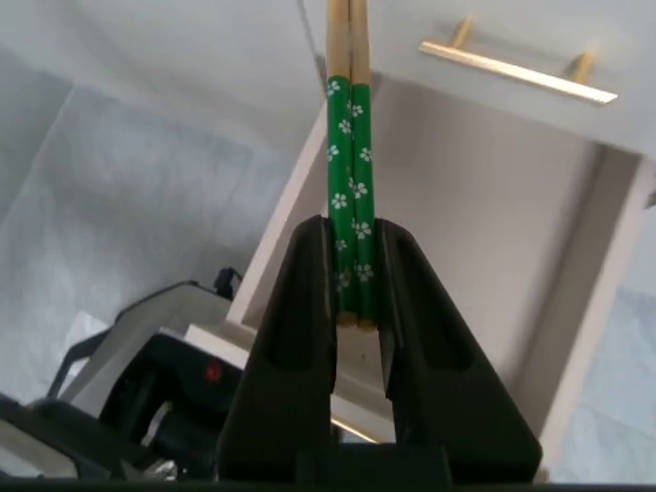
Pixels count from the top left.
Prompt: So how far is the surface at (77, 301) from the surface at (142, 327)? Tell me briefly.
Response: ~44.5 cm

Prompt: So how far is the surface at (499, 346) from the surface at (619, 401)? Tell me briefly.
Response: ~50.8 cm

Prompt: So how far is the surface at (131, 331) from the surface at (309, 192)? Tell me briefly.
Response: ~50.8 cm

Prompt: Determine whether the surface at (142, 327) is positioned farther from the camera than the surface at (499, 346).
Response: Yes.

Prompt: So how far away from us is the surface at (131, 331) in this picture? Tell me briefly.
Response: 82.9 cm, roughly.

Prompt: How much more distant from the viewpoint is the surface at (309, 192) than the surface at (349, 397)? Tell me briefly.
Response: Looks like 7.7 cm.

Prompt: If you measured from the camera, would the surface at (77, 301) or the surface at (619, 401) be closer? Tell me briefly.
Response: Closer: the surface at (619, 401)

